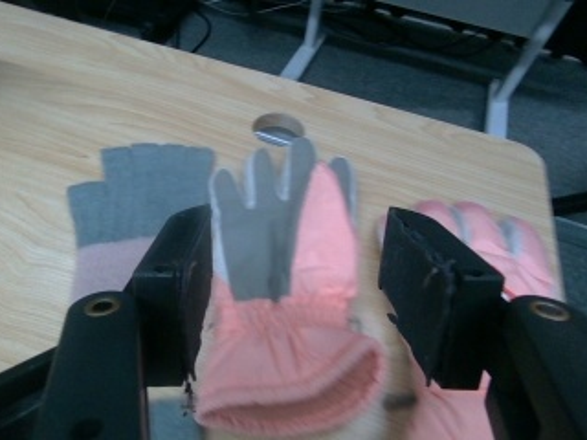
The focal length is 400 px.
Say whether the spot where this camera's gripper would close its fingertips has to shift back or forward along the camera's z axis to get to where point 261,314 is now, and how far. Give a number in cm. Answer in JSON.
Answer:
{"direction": "forward", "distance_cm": 11.1}

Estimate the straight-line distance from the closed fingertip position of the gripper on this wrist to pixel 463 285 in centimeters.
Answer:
5.1

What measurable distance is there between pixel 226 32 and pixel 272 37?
0.195m

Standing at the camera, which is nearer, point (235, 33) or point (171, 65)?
point (171, 65)

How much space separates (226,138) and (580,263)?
1.134m

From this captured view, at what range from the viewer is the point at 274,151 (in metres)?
0.364

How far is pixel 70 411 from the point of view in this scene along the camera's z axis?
45 mm

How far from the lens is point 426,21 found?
1.873 meters

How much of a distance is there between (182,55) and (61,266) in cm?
28.5

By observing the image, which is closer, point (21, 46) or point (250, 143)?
point (250, 143)

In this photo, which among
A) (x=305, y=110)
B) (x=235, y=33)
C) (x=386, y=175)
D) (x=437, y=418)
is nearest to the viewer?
(x=437, y=418)

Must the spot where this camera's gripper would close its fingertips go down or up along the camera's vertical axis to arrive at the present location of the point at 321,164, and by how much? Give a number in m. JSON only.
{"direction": "up", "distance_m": 0.045}

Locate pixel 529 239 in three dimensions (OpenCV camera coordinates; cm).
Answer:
(15.8, 1.3, 28.2)

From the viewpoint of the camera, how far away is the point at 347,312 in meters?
0.234

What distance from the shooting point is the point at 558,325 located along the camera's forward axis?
0.064 metres

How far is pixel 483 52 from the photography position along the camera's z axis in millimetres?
1808

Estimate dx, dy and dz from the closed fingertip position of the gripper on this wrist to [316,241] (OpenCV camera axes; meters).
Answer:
(0.015, 0.007, 0.139)

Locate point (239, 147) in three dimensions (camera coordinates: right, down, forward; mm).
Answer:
(-50, -66, 361)

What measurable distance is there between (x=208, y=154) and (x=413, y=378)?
230 mm

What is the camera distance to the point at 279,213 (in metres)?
0.277

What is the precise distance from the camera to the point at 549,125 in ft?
4.962

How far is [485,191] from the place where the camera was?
1.211ft

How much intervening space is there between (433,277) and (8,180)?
1.123 ft

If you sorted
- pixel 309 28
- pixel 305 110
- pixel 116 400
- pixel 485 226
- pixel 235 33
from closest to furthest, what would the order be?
1. pixel 116 400
2. pixel 485 226
3. pixel 305 110
4. pixel 309 28
5. pixel 235 33

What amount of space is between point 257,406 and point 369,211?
184 millimetres

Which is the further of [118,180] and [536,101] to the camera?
[536,101]

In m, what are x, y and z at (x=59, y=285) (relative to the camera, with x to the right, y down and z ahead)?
(-0.157, 0.044, 0.255)
